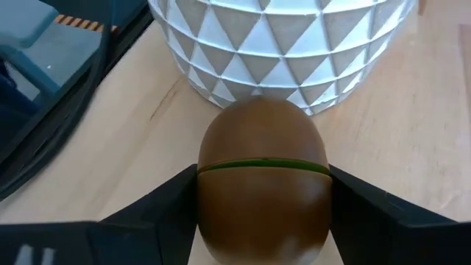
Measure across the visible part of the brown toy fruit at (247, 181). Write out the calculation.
Physical size: about 4.8 cm
Opposite edges: (198, 181), (331, 181)
Size in pixels = 331 - 198 = 133 px
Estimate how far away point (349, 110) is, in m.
0.144
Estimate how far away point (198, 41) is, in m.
0.091
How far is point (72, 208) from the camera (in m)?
0.121
